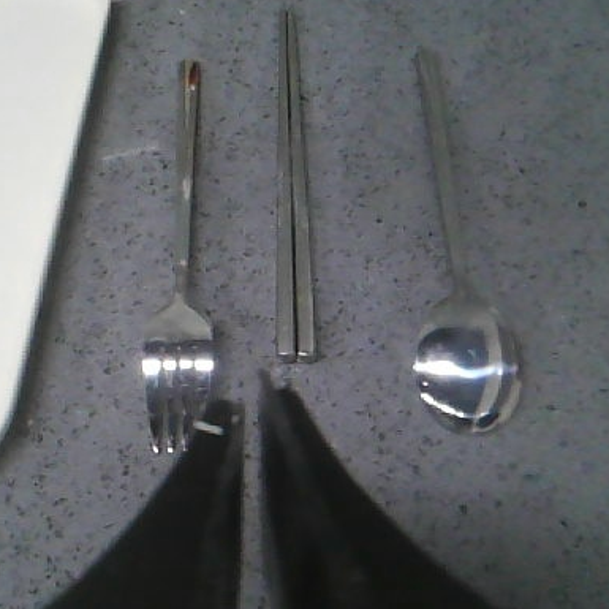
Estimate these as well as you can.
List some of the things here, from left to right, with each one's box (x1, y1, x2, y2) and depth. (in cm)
- silver metal fork: [141, 60, 215, 454]; 27.6 cm
- silver metal chopstick: [277, 11, 316, 362]; 28.2 cm
- silver metal spoon: [413, 47, 520, 433]; 27.6 cm

